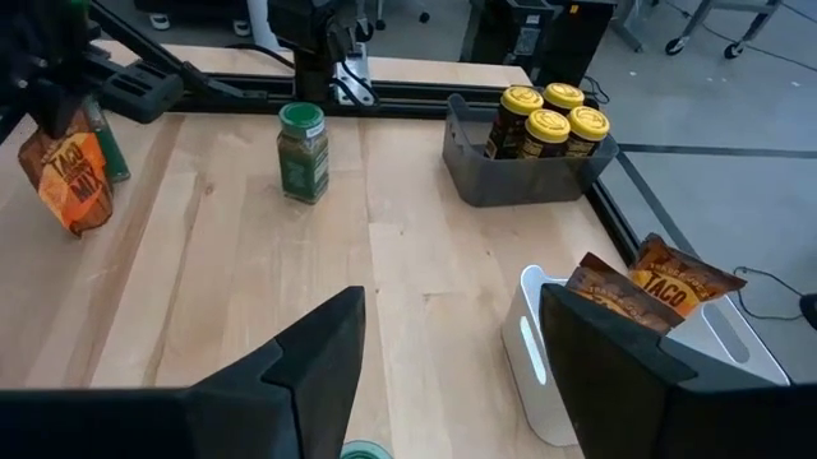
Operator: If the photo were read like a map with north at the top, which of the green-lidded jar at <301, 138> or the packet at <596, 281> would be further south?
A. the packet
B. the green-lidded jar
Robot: A
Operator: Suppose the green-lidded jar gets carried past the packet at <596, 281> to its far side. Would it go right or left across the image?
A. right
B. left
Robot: A
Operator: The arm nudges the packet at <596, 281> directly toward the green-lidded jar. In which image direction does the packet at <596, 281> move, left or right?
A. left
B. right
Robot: A
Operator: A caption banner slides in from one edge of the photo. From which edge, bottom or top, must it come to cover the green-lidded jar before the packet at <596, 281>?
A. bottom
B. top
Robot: B
